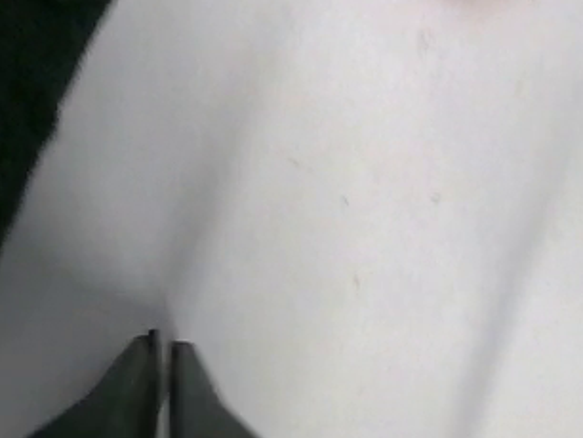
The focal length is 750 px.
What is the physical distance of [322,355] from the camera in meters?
0.175

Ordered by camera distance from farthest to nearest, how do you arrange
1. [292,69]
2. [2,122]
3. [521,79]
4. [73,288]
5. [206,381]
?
[521,79], [292,69], [73,288], [206,381], [2,122]

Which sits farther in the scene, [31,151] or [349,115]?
[349,115]

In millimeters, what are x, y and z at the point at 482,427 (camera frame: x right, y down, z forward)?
(51, 56, 204)

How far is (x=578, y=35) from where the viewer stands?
0.225 meters

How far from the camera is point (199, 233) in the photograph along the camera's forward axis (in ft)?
0.514

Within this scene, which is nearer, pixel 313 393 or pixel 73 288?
pixel 73 288

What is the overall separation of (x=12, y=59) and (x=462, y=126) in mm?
133

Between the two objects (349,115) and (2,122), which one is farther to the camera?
(349,115)

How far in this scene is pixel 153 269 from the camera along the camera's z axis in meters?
0.150

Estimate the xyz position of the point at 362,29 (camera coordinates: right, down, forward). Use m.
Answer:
(0.016, -0.044, 0.181)

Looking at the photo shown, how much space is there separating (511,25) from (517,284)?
2.72 inches

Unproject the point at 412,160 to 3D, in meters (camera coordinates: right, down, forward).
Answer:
(0.029, -0.014, 0.190)

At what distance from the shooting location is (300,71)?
17.2 cm

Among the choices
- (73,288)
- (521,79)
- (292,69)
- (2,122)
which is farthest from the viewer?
(521,79)

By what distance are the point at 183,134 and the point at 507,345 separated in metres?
0.110

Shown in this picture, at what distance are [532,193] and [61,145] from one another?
0.434ft

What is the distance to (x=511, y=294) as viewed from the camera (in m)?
0.210

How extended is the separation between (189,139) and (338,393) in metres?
0.069

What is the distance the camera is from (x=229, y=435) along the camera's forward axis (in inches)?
3.67

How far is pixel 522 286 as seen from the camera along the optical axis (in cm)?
21.3

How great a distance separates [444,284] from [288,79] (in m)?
0.068

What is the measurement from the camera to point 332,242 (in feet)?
0.578
